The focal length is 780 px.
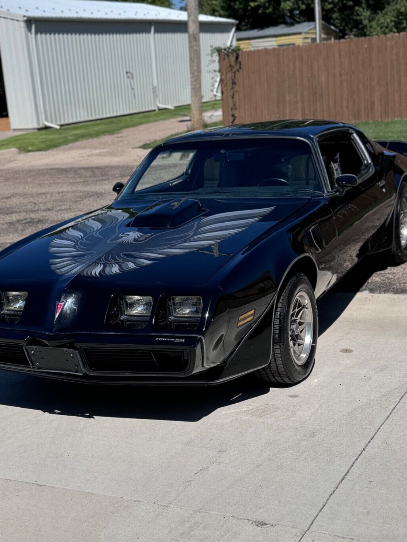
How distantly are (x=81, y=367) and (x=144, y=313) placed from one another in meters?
0.46

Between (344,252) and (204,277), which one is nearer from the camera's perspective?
(204,277)

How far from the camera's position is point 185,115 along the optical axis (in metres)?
27.8

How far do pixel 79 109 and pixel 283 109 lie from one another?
9673mm

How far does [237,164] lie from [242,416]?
82.8 inches

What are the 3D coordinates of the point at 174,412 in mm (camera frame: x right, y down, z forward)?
(-168, 813, 4498)

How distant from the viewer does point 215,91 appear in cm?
3496

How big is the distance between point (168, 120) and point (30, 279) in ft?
74.6

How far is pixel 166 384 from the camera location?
13.4ft

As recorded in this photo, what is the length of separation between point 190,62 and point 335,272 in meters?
15.5

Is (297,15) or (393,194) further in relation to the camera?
(297,15)

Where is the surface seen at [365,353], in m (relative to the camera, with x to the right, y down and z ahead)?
(1.07, 0.54, 5.19)

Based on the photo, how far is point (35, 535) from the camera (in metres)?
3.31

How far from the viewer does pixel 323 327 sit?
5.83m

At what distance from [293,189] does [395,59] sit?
1531cm

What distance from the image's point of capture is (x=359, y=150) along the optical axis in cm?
651

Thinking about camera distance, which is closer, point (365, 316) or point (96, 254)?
point (96, 254)

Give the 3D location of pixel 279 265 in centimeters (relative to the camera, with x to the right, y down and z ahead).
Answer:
(43, -3, 444)

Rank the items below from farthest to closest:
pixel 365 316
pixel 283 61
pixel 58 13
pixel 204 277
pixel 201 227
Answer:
pixel 58 13 → pixel 283 61 → pixel 365 316 → pixel 201 227 → pixel 204 277

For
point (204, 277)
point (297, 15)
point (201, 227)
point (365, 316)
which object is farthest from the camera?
point (297, 15)

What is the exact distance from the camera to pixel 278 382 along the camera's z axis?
462cm

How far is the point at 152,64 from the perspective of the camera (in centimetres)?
3100

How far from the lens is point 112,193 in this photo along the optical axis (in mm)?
12708
